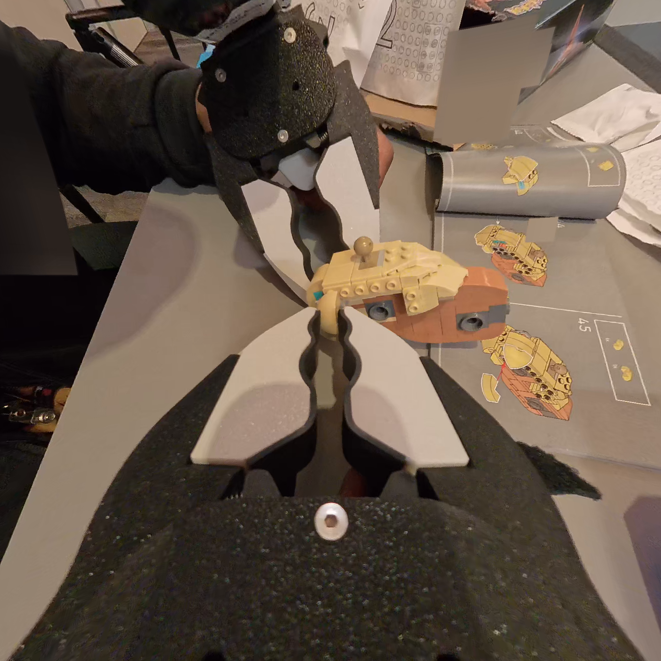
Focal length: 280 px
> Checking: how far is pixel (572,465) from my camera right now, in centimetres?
From the lens, pixel (572,465) is about 14.8 centimetres away.
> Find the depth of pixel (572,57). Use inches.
Pixel (572,57) has a depth from the camera of 13.6 inches.
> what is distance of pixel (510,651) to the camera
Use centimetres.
The depth of pixel (510,651) is 3.7 centimetres.
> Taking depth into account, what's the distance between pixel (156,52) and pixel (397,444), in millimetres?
The Euclidean distance from pixel (156,52) to pixel (397,444) measures 3933 millimetres.
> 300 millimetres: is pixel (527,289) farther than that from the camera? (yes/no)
no
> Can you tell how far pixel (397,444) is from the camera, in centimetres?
Looking through the camera, pixel (397,444) is about 6.7 centimetres away.
